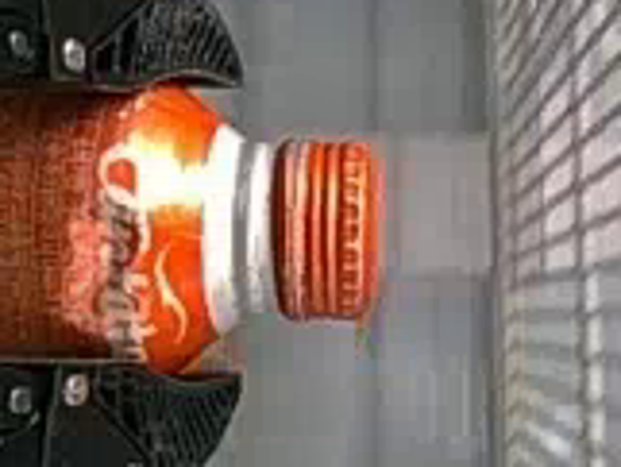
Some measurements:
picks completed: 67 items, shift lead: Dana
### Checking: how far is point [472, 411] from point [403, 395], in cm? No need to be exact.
4 cm

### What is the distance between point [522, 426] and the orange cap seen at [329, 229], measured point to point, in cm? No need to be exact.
35 cm

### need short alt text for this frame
Gripper holding an orange bottle near wire mesh

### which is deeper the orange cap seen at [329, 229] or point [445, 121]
point [445, 121]

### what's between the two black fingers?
An orange bottle with an orange cap is between the fingers.

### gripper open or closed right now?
Closed around a bottle

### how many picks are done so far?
67 items have been picked so far.

